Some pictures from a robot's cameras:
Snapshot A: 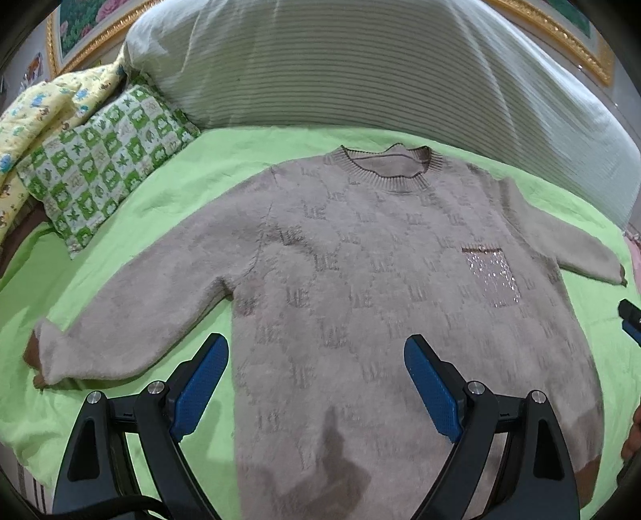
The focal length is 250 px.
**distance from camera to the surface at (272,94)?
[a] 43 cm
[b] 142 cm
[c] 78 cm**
[a] 43 cm

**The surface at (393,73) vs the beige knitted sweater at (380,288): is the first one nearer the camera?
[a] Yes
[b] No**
[b] No

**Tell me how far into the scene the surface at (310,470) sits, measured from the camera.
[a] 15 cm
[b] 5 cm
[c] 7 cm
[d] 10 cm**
[a] 15 cm

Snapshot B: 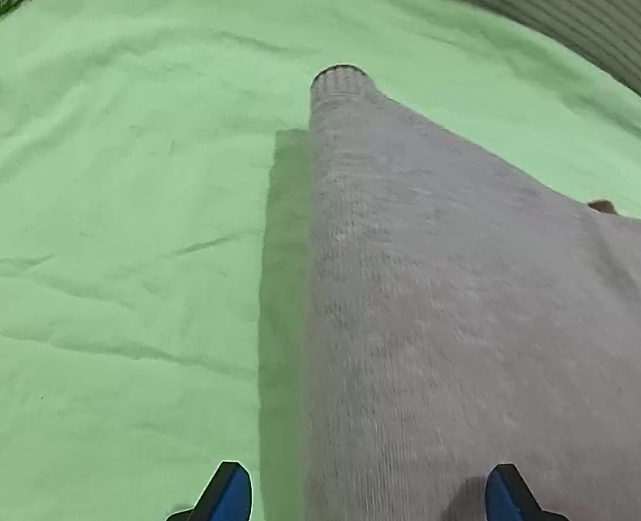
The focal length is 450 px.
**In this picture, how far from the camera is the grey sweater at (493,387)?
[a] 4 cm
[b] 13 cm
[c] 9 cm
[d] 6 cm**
[b] 13 cm

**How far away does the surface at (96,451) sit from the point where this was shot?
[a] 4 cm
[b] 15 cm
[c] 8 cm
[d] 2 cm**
[b] 15 cm

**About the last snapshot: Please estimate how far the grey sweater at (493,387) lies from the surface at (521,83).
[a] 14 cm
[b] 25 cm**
[b] 25 cm

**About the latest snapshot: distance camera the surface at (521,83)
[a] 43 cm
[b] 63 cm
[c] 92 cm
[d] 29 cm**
[d] 29 cm

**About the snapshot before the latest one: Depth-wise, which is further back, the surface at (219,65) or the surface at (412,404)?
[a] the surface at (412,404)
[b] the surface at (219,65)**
[b] the surface at (219,65)

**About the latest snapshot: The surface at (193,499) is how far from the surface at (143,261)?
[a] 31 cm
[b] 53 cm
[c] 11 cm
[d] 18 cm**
[c] 11 cm

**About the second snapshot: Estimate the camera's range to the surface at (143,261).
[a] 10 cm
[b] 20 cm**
[b] 20 cm

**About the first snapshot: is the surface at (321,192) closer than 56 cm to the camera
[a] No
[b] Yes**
[b] Yes

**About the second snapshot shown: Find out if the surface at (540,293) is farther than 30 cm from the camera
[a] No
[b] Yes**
[a] No

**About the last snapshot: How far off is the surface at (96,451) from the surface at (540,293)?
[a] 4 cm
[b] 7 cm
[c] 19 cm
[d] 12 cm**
[c] 19 cm

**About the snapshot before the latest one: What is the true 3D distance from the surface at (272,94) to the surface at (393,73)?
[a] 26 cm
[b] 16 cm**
[a] 26 cm

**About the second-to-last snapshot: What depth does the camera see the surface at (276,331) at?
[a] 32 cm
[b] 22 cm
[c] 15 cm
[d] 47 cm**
[b] 22 cm

